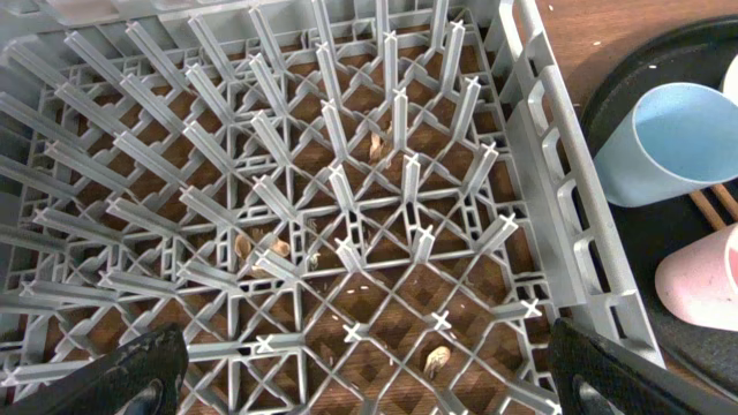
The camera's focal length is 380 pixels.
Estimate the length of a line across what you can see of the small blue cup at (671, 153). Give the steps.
Actual size ≈ 7.7 cm
Edges: (652, 89), (683, 194)
Apparent size = √((683 − 652)² + (194 − 89)²) = 109 px
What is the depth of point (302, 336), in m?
0.30
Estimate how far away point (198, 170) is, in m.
0.36
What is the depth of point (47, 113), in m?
0.39
